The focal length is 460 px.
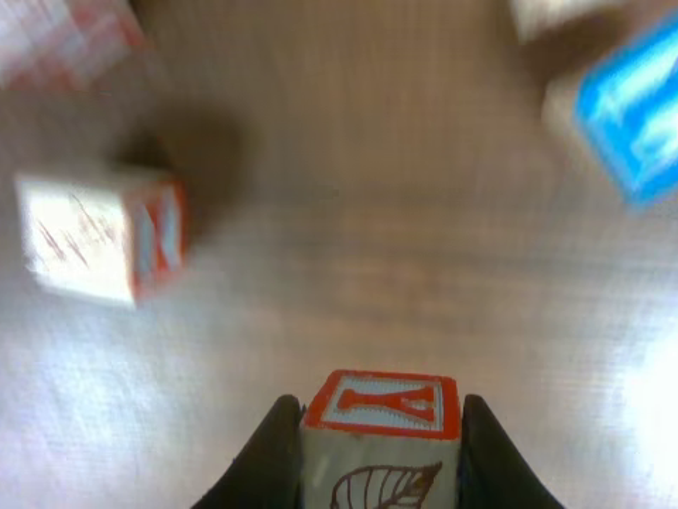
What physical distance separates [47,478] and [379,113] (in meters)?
0.208

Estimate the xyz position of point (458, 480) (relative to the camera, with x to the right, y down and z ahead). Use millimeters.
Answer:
(20, 38, 75)

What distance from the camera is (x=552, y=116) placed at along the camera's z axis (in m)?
0.128

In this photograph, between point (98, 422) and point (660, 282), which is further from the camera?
point (98, 422)

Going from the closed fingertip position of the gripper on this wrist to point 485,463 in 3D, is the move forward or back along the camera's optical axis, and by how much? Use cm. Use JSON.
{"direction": "back", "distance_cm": 2.7}

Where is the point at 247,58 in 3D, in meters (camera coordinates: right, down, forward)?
(-0.027, -0.059, 0.141)

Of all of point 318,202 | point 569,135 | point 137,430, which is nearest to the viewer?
point 569,135

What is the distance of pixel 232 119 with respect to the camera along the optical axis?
147mm

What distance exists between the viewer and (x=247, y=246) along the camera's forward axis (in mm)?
159

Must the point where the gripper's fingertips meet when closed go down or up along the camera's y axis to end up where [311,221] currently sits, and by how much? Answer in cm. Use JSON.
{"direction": "up", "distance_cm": 4.5}

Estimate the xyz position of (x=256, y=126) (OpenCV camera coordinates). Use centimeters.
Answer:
(-2.6, -4.0, 14.6)

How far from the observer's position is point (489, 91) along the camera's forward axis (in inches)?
5.13

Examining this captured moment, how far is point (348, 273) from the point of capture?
0.507 ft

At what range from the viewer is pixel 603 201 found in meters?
0.132

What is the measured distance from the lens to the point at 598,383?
148 mm

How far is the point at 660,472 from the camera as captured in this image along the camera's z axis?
153mm

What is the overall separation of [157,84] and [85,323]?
93mm

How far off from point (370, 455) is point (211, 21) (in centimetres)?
12.9

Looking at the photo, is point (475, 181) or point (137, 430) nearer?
point (475, 181)

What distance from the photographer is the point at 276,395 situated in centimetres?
17.3

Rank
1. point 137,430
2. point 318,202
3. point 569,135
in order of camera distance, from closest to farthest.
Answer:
point 569,135, point 318,202, point 137,430

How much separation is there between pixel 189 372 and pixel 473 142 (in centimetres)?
13.1

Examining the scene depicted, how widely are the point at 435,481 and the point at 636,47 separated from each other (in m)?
0.096

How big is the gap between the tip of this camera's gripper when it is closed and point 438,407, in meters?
0.017

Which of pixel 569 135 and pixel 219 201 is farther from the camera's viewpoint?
pixel 219 201

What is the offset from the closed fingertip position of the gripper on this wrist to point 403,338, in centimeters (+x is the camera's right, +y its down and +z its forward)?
(1.4, -0.5, 6.3)

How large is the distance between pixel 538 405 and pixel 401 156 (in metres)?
0.098
